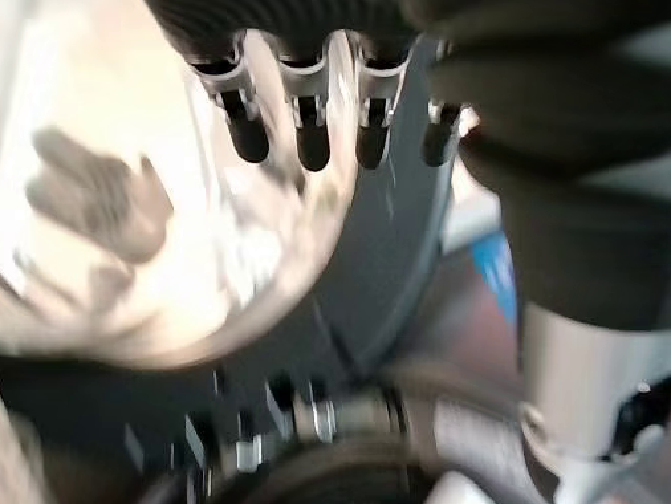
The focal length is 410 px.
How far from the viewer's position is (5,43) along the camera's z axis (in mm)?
200

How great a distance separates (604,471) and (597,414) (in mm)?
16

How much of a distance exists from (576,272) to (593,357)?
15 millimetres

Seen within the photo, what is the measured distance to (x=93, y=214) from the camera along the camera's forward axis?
0.221 meters

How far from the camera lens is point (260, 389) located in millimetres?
241

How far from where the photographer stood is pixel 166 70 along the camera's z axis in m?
0.225

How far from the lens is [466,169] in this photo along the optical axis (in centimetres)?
6.5

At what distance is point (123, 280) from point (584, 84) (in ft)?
0.750

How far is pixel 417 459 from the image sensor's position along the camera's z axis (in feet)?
0.786

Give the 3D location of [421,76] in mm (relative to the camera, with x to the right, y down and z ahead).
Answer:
(46, -95, 234)

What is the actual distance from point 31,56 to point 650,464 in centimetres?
40.2

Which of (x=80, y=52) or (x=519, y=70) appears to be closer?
(x=519, y=70)

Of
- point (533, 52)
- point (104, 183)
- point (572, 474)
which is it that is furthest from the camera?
point (104, 183)

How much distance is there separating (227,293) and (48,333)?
9.1 cm

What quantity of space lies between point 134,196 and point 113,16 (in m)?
0.090

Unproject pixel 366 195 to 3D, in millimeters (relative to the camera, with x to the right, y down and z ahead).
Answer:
(17, -32, 238)

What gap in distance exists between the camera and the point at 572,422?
0.071 metres

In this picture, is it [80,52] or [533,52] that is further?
[80,52]

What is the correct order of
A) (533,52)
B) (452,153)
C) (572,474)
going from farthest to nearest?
1. (452,153)
2. (572,474)
3. (533,52)

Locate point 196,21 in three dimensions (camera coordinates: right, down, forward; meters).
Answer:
(-0.027, -0.044, 0.082)

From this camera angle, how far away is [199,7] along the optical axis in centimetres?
7.8

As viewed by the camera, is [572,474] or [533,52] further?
[572,474]

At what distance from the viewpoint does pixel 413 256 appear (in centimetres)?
24.1
